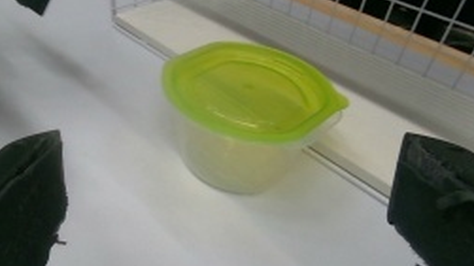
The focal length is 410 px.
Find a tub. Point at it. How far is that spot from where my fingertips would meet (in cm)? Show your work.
Where the fingertips would meet: at (218, 159), depth ≈ 11.2 cm
Tub: at (250, 112), depth ≈ 24.4 cm
Forward = object depth − fingertip depth = 24.4 − 11.2 = 13.2 cm
Right of the fingertips ≈ 2.9 cm
Down from the fingertips ≈ -2.0 cm
Total distance = √(forward² + right² + down²) = √(13.2² + 2.9² + (-2.0)²) = 13.7 cm
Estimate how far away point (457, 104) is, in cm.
33.7
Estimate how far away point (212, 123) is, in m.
0.223
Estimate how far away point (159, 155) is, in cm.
28.9
